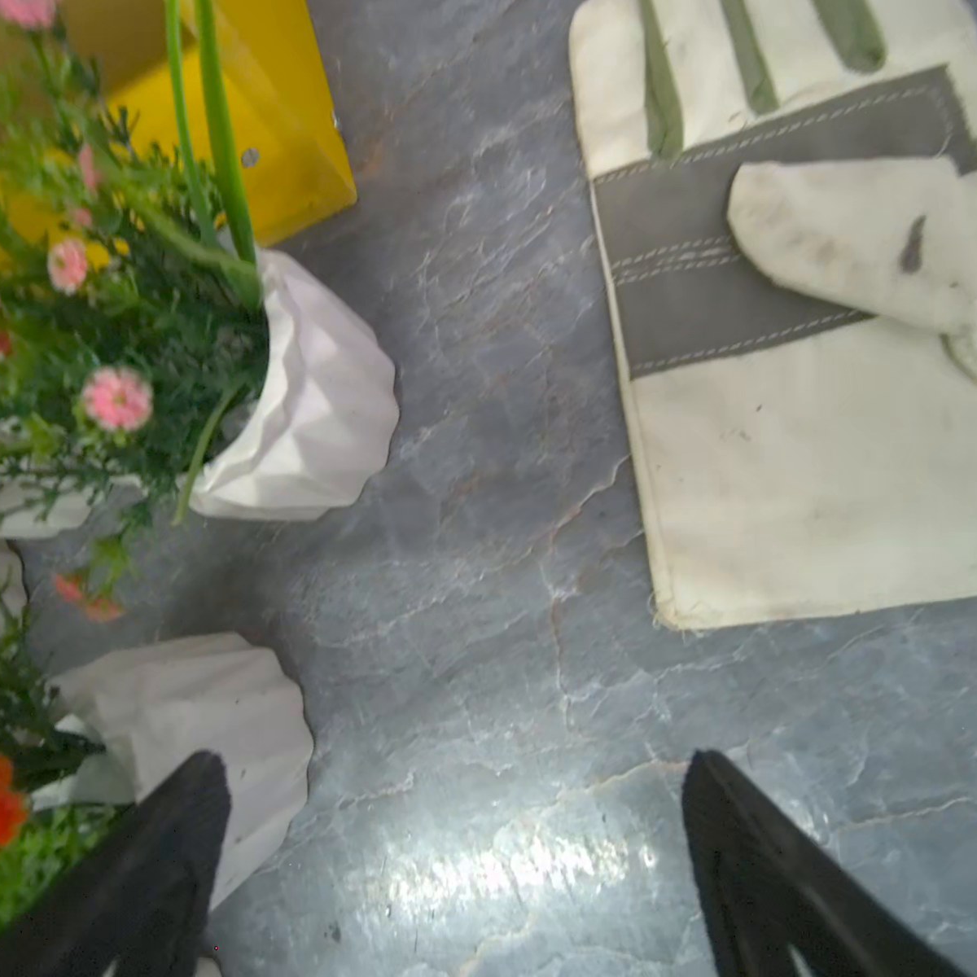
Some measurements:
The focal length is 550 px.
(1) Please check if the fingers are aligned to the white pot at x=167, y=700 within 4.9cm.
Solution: nope
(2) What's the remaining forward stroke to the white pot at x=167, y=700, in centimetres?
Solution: 6.6cm
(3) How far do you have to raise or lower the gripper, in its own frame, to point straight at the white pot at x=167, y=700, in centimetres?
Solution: down by 5.3cm
